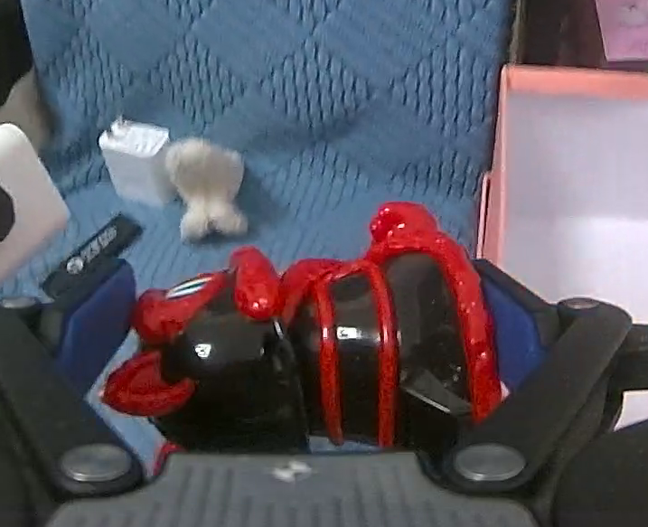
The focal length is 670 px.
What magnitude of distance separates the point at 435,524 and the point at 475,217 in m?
0.411

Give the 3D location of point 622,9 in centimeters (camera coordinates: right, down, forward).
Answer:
(52.8, -41.5, 102.0)

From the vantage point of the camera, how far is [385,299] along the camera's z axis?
0.117 m

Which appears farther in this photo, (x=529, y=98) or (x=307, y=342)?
(x=529, y=98)

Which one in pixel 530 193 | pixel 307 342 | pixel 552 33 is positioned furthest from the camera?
pixel 530 193

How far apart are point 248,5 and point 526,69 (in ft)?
0.605

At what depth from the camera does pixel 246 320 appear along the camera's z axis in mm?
118

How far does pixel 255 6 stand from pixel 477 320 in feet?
1.151

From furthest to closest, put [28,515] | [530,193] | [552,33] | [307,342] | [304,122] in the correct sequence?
[304,122] → [530,193] → [552,33] → [307,342] → [28,515]

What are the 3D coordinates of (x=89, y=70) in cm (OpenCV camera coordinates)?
(-18.2, -14.4, 47.8)

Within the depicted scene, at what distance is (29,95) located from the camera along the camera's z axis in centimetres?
49.1

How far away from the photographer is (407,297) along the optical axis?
0.119 meters

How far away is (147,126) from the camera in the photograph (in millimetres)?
502

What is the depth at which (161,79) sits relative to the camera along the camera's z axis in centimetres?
47.3

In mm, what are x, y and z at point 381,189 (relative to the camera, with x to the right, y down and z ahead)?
(42, -53, 481)

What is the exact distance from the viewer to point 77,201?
492 millimetres

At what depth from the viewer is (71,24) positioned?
17.85 inches

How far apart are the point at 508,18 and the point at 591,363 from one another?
0.332 meters

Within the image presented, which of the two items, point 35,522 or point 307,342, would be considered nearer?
point 35,522

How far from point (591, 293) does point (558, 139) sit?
100 millimetres

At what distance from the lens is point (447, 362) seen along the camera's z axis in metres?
0.117

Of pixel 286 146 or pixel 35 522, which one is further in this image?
pixel 286 146
